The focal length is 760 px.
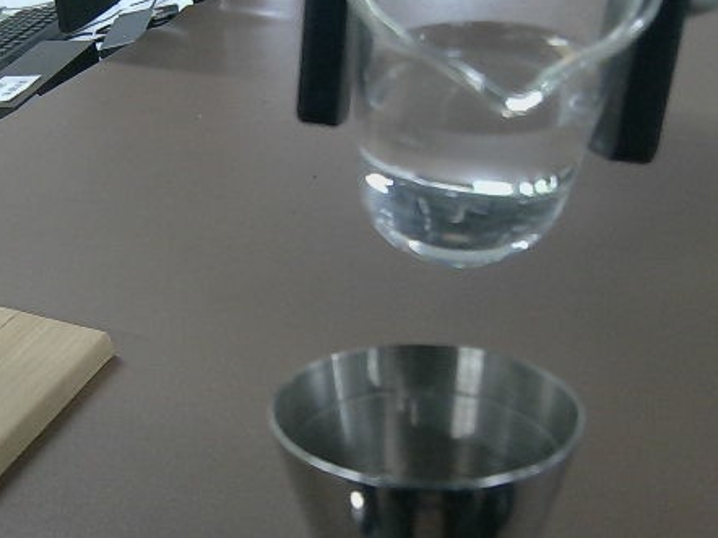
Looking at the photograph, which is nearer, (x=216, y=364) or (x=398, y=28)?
(x=398, y=28)

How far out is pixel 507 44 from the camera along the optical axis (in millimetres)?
109

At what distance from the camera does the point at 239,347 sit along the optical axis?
44.0 centimetres

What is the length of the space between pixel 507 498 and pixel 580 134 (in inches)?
5.07

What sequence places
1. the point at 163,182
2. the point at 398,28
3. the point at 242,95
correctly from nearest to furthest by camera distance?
the point at 398,28 < the point at 163,182 < the point at 242,95

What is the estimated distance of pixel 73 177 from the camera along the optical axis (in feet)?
2.040

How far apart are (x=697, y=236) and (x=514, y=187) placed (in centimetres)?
44.1

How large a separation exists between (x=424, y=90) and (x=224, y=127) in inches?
23.76

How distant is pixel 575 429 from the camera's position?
0.840 feet

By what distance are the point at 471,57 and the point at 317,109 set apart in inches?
1.36

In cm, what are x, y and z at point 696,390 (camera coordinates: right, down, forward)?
(17.6, 6.4, 39.5)

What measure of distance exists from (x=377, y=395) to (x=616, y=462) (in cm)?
16.9

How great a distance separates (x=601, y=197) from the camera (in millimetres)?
561

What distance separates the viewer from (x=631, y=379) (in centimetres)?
40.4

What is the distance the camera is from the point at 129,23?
112.8 centimetres

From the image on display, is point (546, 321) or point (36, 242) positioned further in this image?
point (36, 242)

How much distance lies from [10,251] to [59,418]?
187 millimetres

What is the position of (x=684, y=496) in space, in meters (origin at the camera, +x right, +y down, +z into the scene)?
(0.147, 0.103, 0.342)

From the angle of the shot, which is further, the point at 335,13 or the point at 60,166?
the point at 60,166

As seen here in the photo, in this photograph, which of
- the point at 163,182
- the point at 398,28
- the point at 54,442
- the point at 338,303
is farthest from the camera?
the point at 163,182

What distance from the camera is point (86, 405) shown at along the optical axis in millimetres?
405

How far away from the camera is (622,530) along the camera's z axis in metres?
0.329

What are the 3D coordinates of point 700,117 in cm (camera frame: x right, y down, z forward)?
(30.2, -13.4, 66.5)
